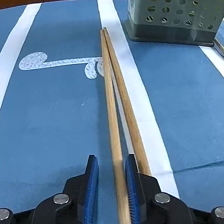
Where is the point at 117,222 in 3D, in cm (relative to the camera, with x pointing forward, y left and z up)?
(10.6, -0.4, -6.7)

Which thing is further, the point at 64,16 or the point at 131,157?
the point at 64,16

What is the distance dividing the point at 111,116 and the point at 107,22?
0.174 meters

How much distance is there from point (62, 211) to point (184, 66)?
0.194 metres

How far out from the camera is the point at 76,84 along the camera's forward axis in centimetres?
17.8

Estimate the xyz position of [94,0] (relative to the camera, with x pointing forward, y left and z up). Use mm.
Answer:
(321, 32, 207)

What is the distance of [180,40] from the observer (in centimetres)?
23.9

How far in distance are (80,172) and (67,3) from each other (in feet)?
0.981

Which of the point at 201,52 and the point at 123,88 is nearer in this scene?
the point at 123,88

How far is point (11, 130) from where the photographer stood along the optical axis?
0.463ft

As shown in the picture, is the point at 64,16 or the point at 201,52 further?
the point at 64,16

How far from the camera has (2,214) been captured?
61 mm

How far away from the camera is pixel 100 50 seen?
21.6 cm

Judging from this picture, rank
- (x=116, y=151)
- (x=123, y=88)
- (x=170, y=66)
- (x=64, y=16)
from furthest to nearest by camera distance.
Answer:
(x=64, y=16) → (x=170, y=66) → (x=123, y=88) → (x=116, y=151)

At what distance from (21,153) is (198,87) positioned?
17.4 cm

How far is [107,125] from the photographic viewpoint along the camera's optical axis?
0.152 m

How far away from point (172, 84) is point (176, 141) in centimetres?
6.6

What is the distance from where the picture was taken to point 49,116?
0.503ft

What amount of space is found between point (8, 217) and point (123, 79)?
15.0 centimetres

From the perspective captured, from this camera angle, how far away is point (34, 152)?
0.132 metres

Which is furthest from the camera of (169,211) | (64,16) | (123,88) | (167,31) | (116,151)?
(64,16)

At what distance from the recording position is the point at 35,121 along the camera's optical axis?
14.9 cm

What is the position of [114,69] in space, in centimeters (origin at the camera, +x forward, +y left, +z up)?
(19.3, -0.2, 4.2)
